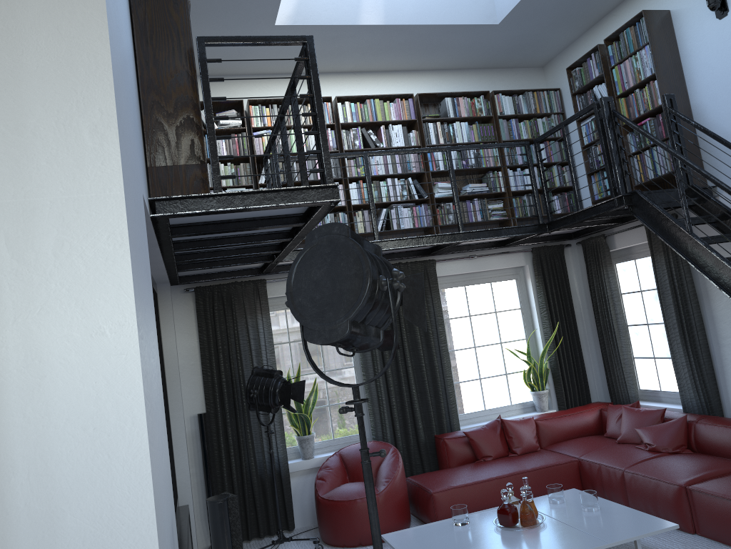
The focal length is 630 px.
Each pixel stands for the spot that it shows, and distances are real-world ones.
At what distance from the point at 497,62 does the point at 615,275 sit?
272cm

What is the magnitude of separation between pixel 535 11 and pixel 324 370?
13.4ft

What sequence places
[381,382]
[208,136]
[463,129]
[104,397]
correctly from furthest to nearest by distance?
[463,129] > [381,382] > [208,136] > [104,397]

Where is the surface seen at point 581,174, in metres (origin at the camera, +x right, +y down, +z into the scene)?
(2.41, -0.84, 7.06)

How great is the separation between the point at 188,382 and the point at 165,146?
335 cm

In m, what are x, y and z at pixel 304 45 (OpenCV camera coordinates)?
(-0.33, -1.10, 3.43)

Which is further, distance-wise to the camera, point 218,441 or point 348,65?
point 348,65

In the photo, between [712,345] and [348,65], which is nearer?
[712,345]

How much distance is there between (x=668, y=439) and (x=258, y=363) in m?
3.67

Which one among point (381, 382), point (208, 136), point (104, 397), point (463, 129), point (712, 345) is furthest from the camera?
point (463, 129)

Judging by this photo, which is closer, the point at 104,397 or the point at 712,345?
the point at 104,397

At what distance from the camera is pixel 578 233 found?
714 centimetres

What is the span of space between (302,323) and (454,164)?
16.7 feet

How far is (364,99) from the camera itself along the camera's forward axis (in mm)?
6663

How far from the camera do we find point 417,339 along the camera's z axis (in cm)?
647

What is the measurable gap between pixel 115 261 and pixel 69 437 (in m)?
0.43

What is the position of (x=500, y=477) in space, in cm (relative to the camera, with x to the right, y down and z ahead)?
(117, 198, 548)

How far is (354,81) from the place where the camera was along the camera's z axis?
271 inches

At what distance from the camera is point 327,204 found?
332 cm

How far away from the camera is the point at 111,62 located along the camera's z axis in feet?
5.47

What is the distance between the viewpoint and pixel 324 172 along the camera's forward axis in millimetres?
3321

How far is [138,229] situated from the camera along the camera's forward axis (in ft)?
6.77

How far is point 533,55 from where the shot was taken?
7.16m
